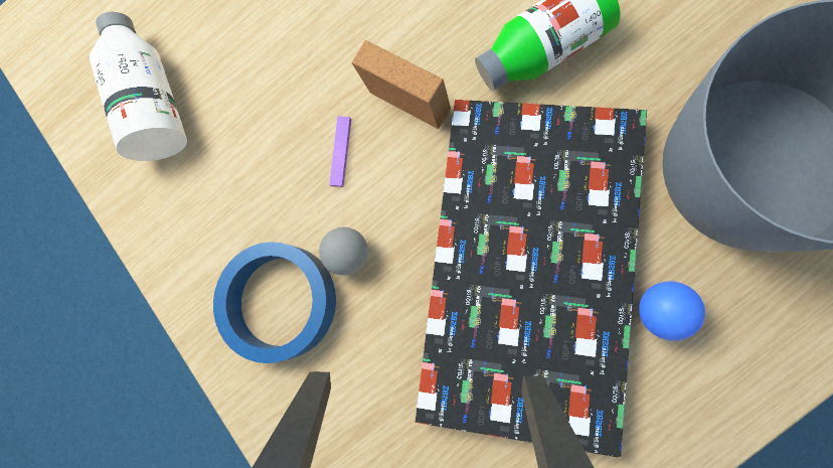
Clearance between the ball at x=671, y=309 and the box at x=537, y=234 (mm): 5
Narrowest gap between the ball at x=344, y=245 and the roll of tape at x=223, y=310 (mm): 5
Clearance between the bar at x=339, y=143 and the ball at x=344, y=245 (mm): 42
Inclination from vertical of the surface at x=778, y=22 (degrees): 1
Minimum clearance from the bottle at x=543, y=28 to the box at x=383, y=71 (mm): 34
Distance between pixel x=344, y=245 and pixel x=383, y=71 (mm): 137
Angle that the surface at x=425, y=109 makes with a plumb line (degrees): 0
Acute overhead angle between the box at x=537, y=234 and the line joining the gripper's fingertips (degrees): 84
